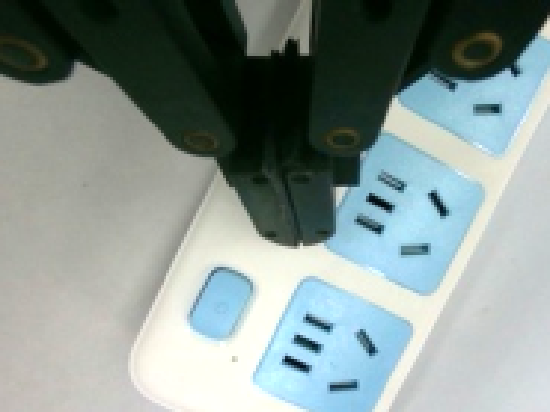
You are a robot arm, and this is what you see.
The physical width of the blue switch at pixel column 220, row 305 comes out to 0.012 m.
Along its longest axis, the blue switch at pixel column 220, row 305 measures 0.019 m.
